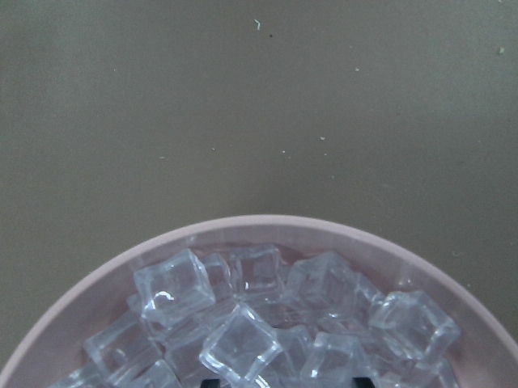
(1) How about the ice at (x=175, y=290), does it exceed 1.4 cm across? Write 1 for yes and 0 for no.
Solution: 1
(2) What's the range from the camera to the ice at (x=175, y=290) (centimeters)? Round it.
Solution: About 15 cm.
